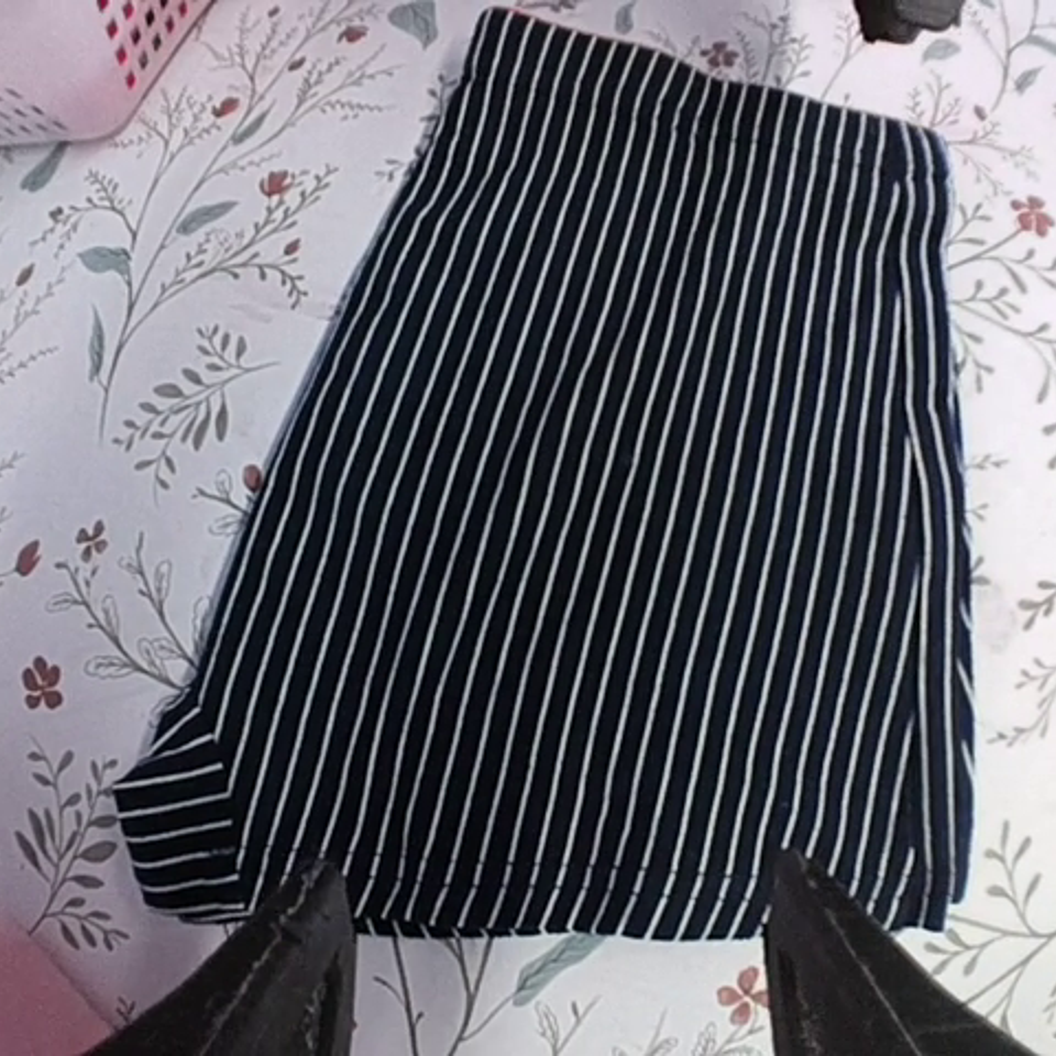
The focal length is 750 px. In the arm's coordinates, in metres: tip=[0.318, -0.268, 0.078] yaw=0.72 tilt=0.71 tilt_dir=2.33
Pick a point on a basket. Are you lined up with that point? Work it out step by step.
Basket: at (42, 49)
Spot straight below the gripper: (572, 825)
Error right in the picture ≈ -0.164 m
Error up in the picture ≈ 0.214 m
Picture right, in the arm's axes = (cos(yaw), sin(yaw)) = (cos(0.72), sin(0.72)) = (0.752, 0.659)
Picture up, in the arm's axes = (-sin(yaw), cos(yaw)) = (-0.659, 0.752)
Move = error right · picture right + error up · picture up = -0.164 · (0.752, 0.659) + 0.214 · (-0.659, 0.752) = (-0.264, 0.053) m
Goal = tip + move = (0.318, -0.268) + (-0.264, 0.053) = (0.054, -0.215) m
Length of the move = √((-0.264)² + 0.053²) = 0.269 m
Lined up (within 0.02 m)? 0.269 ≥ 0.02, so no
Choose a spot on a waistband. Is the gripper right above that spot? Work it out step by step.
Waistband: at (643, 82)
Spot straight below the gripper: (572, 825)
Error right in the picture ≈ 0.025 m
Error up in the picture ≈ 0.214 m
Picture right, in the arm's axes = (cos(yaw), sin(yaw)) = (cos(0.72), sin(0.72)) = (0.752, 0.659)
Picture up, in the arm's axes = (-sin(yaw), cos(yaw)) = (-0.659, 0.752)
Move = error right · picture right + error up · picture up = 0.025 · (0.752, 0.659) + 0.214 · (-0.659, 0.752) = (-0.122, 0.177) m
Goal = tip + move = (0.318, -0.268) + (-0.122, 0.177) = (0.196, -0.091) m
Length of the move = √((-0.122)² + 0.177²) = 0.215 m
Lined up (within 0.02 m)? 0.215 ≥ 0.02, so no
